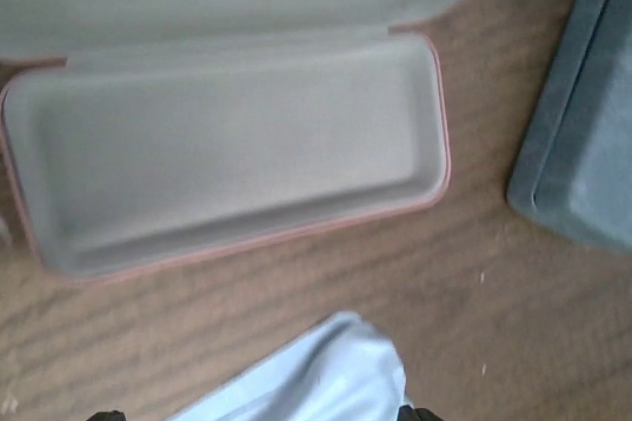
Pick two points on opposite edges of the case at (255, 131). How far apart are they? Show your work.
Real size ≈ 16.9 cm
Edge pixels: (0, 131), (445, 131)
Size in the image = 445 - 0 = 445 px
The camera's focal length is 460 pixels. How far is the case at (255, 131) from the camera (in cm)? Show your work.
Distance = focal length * real size / size in the image = 460 * 16.9 / 445 = 17.5 cm
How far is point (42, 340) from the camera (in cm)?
16.5
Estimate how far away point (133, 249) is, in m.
0.171
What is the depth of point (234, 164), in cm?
17.9
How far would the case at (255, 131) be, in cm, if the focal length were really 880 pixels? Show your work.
Distance = focal length * real size / size in the image = 880 * 16.9 / 445 = 33.4 cm
